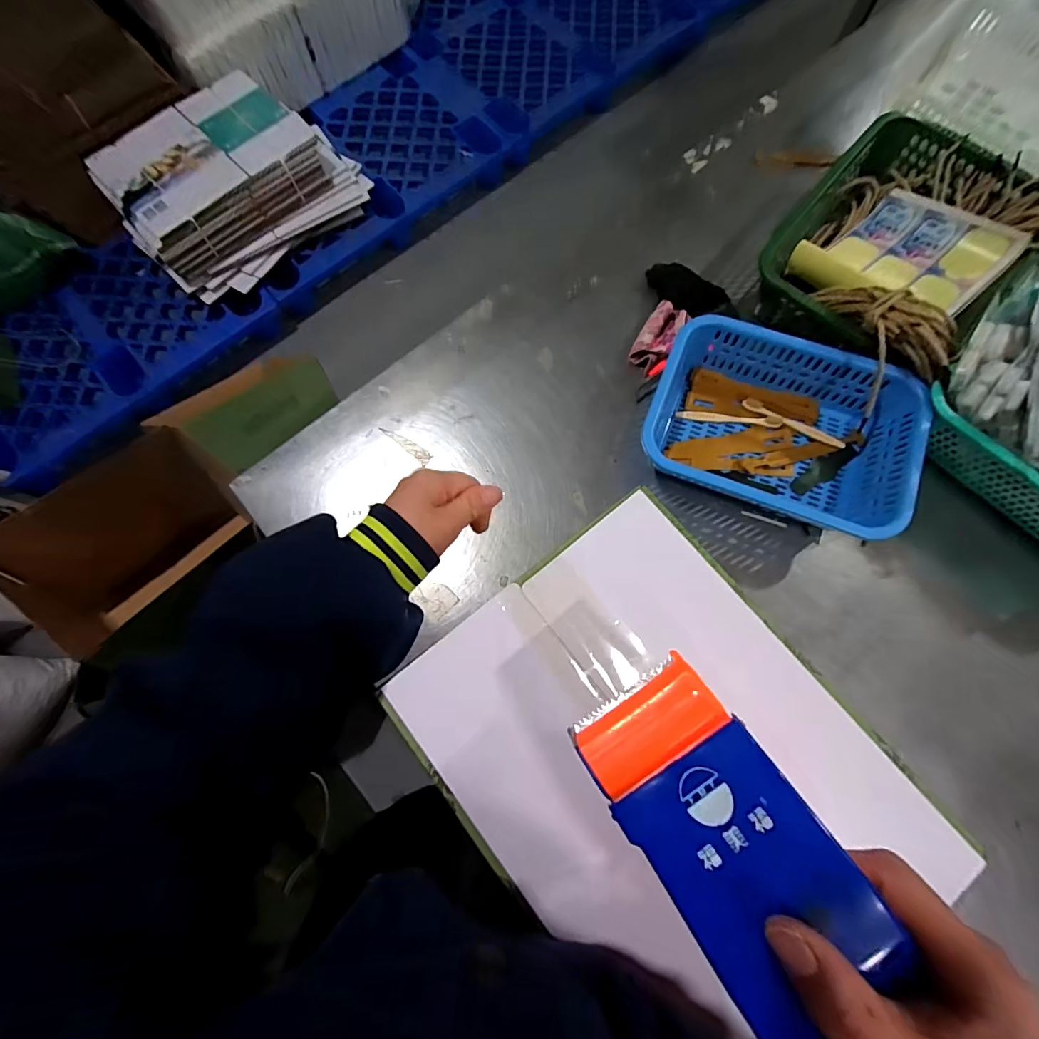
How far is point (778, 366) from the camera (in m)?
0.549
